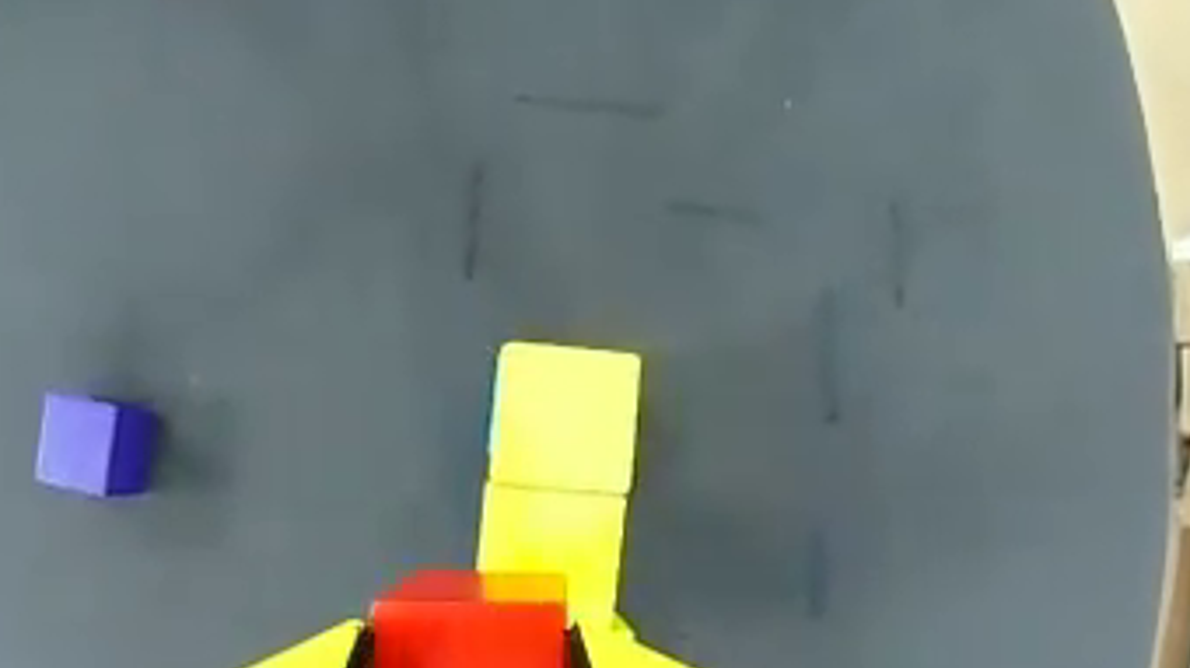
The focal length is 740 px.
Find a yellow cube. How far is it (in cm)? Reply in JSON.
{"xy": [561, 431], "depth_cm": 15.4}
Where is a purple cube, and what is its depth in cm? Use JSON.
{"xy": [96, 442], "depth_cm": 21.0}
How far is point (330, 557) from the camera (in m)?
0.237
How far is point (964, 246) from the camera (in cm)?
25.2
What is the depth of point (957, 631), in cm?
23.5
